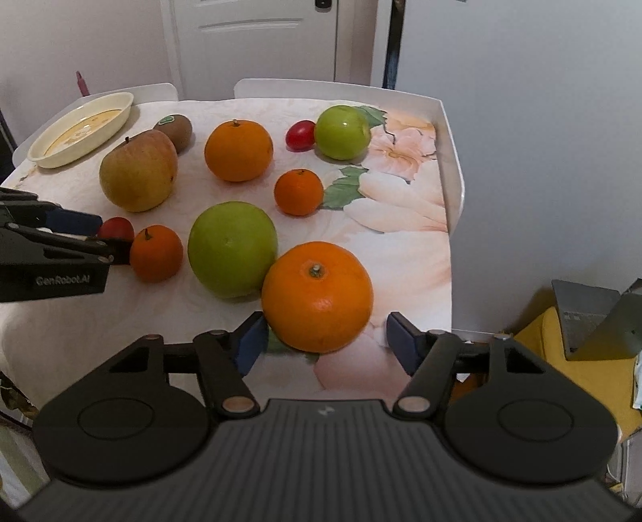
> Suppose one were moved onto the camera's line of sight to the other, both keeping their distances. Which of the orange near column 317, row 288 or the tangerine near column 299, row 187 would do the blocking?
the orange
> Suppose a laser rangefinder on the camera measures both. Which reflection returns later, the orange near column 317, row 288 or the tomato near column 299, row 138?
the tomato
